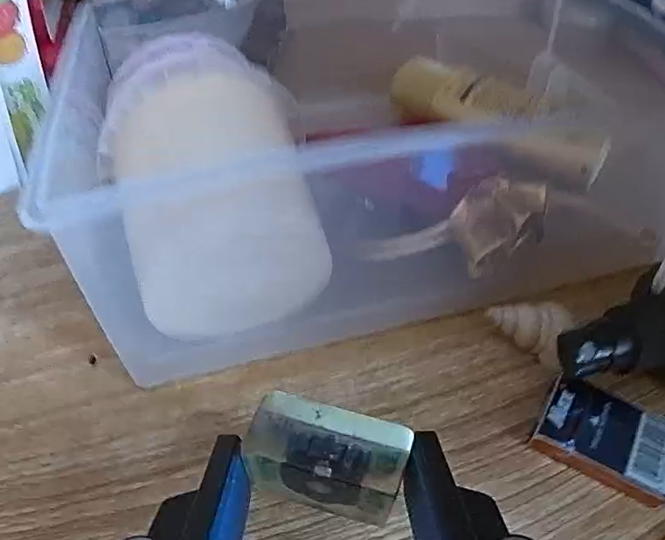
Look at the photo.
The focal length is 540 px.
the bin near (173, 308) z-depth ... 13.2 cm
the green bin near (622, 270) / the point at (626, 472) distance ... Not visible
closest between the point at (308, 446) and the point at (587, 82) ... The point at (308, 446)
